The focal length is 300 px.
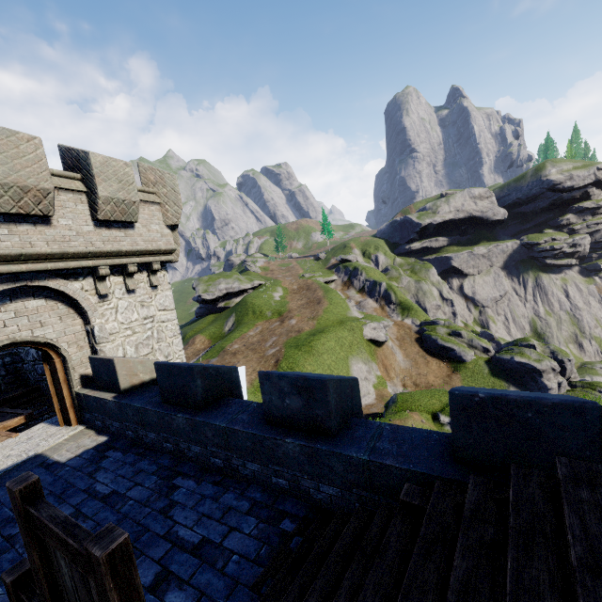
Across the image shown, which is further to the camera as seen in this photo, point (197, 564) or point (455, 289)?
point (455, 289)

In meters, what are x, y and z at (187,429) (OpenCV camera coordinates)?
(-2.29, 2.60, 6.09)

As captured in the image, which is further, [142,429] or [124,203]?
[124,203]

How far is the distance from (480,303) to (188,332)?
59.3 metres

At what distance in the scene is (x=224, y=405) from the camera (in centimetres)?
629

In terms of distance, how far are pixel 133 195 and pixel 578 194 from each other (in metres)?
84.3

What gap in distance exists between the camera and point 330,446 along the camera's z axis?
176 inches

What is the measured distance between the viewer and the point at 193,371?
6.09m

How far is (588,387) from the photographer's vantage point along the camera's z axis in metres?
31.5

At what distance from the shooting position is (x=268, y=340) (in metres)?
38.2

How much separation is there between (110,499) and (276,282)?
2094 inches

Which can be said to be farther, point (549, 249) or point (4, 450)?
point (549, 249)

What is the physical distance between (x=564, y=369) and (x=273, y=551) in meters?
39.7

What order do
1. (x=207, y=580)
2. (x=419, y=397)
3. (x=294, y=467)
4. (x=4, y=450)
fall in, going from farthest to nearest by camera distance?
(x=419, y=397)
(x=4, y=450)
(x=294, y=467)
(x=207, y=580)

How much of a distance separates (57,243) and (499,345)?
63078mm

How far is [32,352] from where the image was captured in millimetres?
12914

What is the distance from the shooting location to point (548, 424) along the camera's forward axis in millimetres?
3199

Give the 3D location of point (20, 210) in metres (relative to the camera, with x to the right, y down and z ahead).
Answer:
(-6.39, -2.07, 6.86)

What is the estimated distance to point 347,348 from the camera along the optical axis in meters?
35.1

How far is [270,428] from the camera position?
5.18 m

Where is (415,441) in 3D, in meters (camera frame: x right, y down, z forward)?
(1.63, 2.01, 4.30)

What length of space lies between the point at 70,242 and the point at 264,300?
41855mm

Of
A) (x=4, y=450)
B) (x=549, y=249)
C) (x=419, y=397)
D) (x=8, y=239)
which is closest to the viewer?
(x=8, y=239)
